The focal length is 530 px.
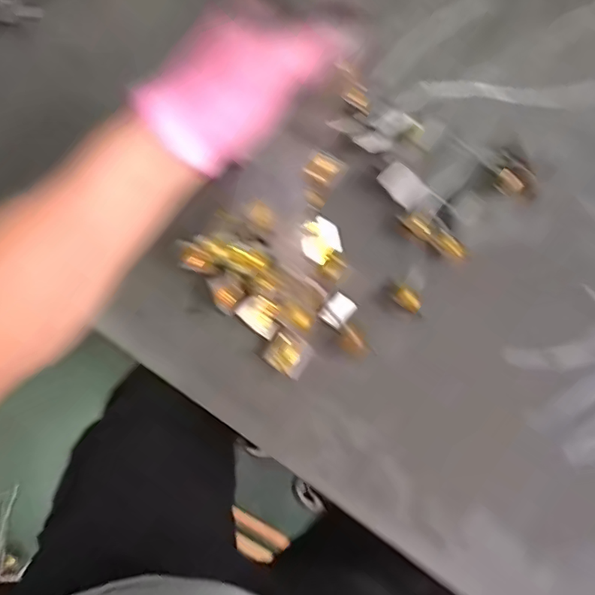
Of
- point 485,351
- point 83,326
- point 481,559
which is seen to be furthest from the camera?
point 485,351

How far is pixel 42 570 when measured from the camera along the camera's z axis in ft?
1.61

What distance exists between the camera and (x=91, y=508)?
500mm

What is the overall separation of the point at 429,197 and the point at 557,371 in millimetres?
212

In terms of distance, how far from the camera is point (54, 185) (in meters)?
0.29

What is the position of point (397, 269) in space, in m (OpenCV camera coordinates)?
(0.103, -0.029, 0.544)

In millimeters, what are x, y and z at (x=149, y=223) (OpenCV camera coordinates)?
(-89, -44, 318)

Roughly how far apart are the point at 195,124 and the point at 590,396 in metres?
0.44

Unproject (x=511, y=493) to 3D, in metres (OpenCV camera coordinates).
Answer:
(0.197, 0.181, 0.489)

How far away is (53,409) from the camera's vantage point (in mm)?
1250

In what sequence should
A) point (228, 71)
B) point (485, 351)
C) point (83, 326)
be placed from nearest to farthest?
point (228, 71) → point (83, 326) → point (485, 351)

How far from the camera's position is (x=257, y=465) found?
1.06 m

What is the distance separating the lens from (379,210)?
1.838 ft

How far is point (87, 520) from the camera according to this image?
497mm

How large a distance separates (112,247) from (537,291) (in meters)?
0.42

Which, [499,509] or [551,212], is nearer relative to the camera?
[499,509]

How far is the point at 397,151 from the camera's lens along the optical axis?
22.73 inches

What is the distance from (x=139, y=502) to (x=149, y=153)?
360mm

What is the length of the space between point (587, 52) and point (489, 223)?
0.27m

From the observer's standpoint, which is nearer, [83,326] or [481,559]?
[83,326]

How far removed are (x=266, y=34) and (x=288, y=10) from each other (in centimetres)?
1.6

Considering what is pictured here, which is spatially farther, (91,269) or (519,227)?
(519,227)

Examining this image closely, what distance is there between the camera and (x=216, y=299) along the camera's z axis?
0.53 m
